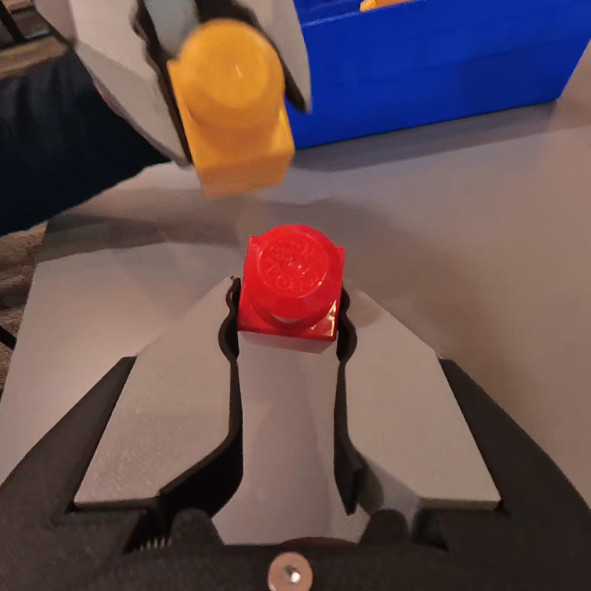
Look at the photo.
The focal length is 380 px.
Between the point at (411, 10) and the point at (266, 264), the one lying at greater depth is the point at (411, 10).
When the point at (324, 289) and the point at (126, 66) are compared by camera distance, the farther is the point at (126, 66).
As the crow flies, the point at (414, 154) to the point at (266, 264) is 0.290 m.
Looking through the camera, the point at (344, 73) is about 0.315 m away.
The point at (414, 154) lies at roughly 0.342 m from the camera.
The distance from the point at (126, 66) to the point at (295, 40) is 0.055 m.
From where the picture was taken, the point at (295, 40) is about 0.127 m away.
